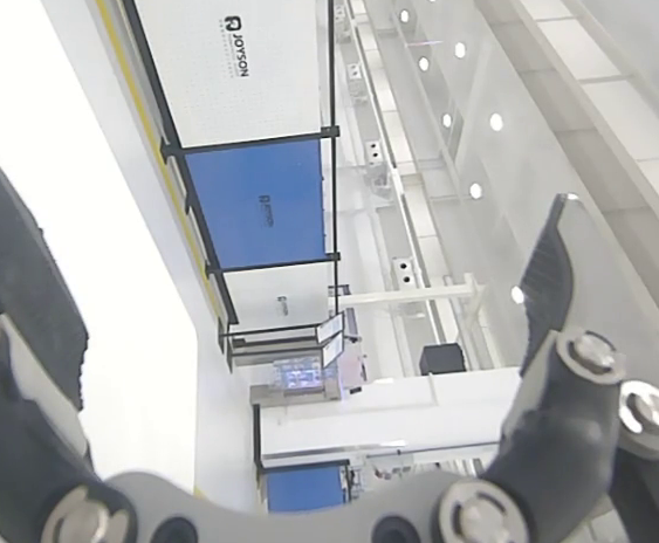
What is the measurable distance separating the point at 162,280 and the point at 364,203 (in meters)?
5.303

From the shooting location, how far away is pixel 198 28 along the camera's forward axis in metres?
2.165

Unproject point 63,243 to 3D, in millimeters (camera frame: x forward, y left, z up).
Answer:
(496, 252, 24)

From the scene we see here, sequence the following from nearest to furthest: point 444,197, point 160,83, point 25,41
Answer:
1. point 25,41
2. point 160,83
3. point 444,197

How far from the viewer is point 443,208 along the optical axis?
6.075 metres

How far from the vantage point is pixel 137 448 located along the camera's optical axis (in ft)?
2.313

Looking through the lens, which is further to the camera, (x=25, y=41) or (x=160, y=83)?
(x=160, y=83)

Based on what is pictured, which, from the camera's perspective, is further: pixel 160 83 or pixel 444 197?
pixel 444 197

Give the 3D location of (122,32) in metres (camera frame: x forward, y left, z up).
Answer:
(2.210, 0.931, 1.064)

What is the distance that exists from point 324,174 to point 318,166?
8.8 centimetres

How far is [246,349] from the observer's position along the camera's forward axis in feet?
14.112

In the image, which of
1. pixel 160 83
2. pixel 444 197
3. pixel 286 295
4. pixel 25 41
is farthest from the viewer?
pixel 444 197

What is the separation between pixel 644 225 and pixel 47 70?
175.99 inches

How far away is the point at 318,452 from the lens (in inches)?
167.44

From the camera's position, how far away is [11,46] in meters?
0.395

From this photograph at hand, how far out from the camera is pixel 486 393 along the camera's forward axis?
446.0 centimetres

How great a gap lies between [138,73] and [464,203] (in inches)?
173.79

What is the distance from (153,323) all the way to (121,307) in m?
0.136

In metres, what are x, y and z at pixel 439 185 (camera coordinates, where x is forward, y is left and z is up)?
(6.190, -1.247, 0.983)

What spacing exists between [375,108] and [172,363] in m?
5.898

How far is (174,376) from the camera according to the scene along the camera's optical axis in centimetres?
89.7

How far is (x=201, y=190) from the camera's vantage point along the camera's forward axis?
9.481 feet
